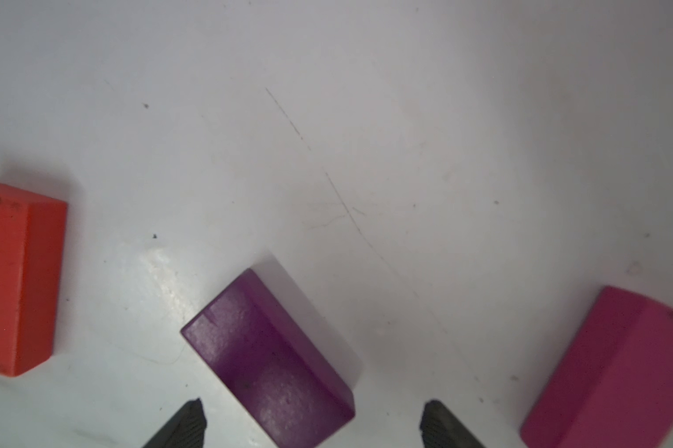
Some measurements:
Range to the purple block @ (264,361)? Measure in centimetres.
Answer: I'd estimate 9.8 cm.
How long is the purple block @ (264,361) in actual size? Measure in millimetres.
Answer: Looks like 58 mm.
